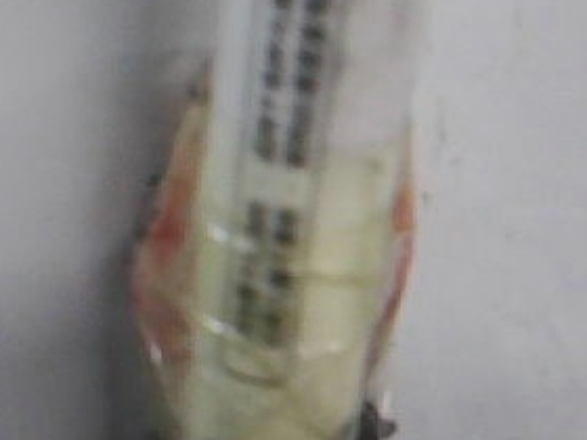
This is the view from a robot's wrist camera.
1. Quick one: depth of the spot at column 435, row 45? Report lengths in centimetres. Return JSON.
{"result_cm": 10.3}
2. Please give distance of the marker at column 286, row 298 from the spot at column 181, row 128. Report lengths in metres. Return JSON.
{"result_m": 0.019}
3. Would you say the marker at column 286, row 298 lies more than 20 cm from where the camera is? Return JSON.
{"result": false}
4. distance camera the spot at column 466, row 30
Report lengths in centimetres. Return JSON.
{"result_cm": 10.3}
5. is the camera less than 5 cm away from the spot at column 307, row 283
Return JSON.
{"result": false}
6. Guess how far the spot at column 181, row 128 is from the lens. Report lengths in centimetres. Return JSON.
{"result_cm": 9.7}
